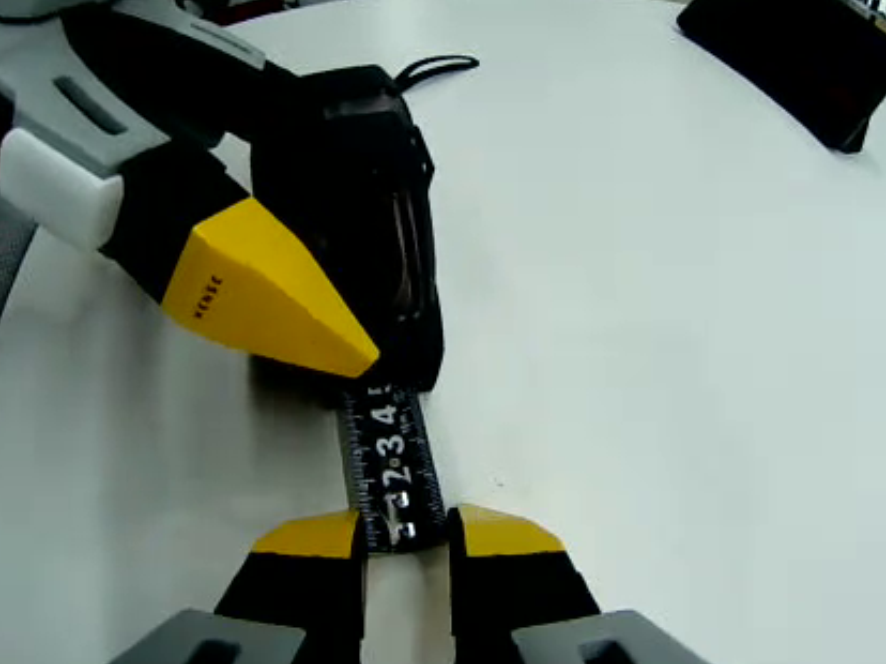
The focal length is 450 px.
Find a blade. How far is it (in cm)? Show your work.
Location: (392, 459)
Edges: (346, 480), (432, 460)
Size in pixels = sqrt((432 - 346)**2 + (480 - 460)**2) = 88 px
Physical size ~ 2.4 cm
Depth = focal length * physical size / size in pixels = 450 * 2.4 / 88 = 12.3 cm
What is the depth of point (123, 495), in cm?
13.0
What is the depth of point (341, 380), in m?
0.136
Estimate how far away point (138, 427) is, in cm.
14.6
